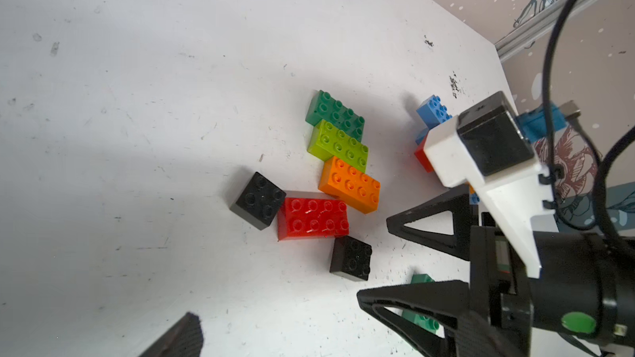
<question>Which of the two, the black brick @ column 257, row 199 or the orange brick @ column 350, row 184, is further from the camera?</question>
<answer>the orange brick</answer>
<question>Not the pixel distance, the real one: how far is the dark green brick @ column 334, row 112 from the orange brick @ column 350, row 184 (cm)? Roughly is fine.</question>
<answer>7 centimeters</answer>
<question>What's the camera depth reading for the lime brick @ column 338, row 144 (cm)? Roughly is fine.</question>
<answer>27 centimeters</answer>
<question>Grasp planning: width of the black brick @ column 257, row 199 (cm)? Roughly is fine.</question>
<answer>3 centimeters</answer>
